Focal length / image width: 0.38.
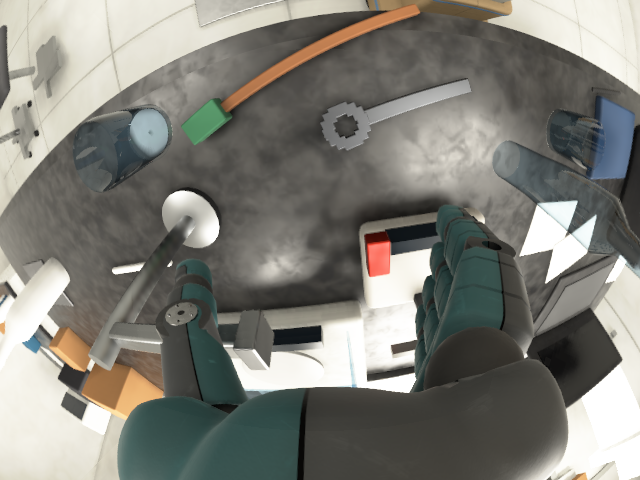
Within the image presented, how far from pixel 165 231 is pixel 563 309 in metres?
1.292

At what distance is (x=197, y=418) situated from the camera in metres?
0.038

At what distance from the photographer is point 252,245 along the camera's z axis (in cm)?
41.0

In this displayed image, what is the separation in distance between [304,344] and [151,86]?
0.502 metres

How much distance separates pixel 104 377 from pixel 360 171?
143.6 cm

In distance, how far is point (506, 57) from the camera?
21.8 centimetres

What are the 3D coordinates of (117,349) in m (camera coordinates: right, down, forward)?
(-0.200, 0.108, 0.164)

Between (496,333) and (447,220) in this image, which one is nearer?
(496,333)

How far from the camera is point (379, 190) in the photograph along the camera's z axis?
356 millimetres

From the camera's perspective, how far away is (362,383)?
62.4 cm

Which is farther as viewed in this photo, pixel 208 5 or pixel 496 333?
pixel 208 5

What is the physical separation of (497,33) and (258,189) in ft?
1.493

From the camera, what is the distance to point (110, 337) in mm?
160

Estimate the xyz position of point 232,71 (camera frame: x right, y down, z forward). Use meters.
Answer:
(-0.115, -0.222, 0.252)

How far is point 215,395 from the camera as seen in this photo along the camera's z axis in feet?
0.221

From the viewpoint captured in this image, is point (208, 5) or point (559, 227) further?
point (208, 5)

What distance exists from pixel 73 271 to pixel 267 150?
0.718 metres

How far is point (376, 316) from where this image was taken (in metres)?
0.527

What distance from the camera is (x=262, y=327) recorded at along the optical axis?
15.9 cm

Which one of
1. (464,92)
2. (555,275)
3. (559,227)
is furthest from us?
(555,275)

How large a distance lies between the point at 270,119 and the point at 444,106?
246 mm

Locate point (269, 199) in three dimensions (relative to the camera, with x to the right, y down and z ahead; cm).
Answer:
(-7.7, -6.2, 36.2)

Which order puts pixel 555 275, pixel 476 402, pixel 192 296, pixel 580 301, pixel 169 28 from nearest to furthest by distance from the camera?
pixel 476 402 → pixel 192 296 → pixel 555 275 → pixel 580 301 → pixel 169 28
